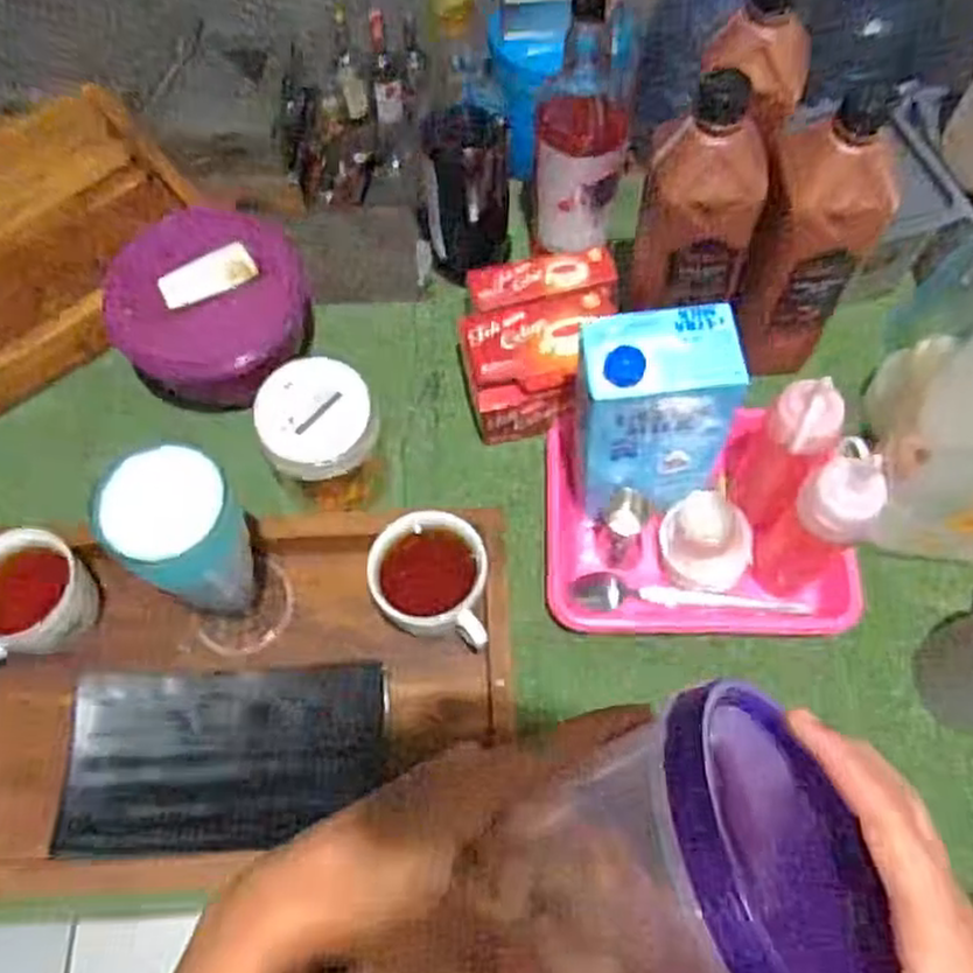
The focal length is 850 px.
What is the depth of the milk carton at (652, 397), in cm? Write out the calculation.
Endpoints: (661, 309), (661, 509)
Actual span ~ 13.4 cm
Span in the image = 509 - 309 = 200 px
Depth = focal length * actual span / span in the image = 850 * 13.4 / 200 = 57.0 cm
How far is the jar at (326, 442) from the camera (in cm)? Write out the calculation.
Endpoints: (317, 355), (317, 509)
Actual span ~ 11.8 cm
Span in the image = 509 - 355 = 154 px
Depth = focal length * actual span / span in the image = 850 * 11.8 / 154 = 65.1 cm
